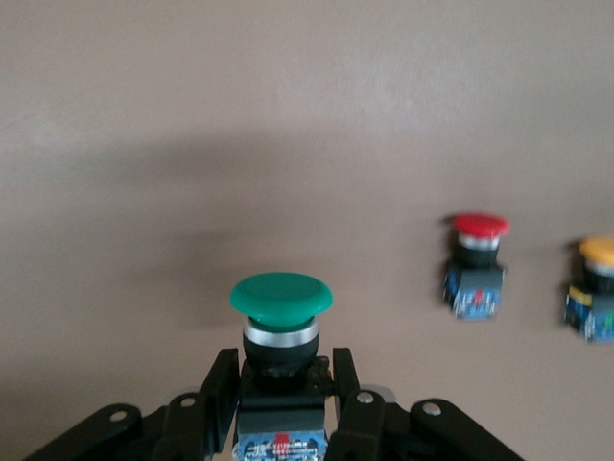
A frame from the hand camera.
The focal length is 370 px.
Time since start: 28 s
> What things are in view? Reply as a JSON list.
["green-capped button", "red-capped button", "yellow-capped button", "black gripper fingers"]
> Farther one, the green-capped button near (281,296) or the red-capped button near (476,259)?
The red-capped button.
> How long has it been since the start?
It has been 28 seconds since the start.
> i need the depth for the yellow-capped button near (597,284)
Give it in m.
0.282 meters.
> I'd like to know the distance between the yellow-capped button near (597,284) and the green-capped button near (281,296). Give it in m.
0.275 meters.
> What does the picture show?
A black gripper has its fingers around a green-capped push button, with a red-capped and a yellow-capped one off to the right on a plain surface.
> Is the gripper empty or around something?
Around a button
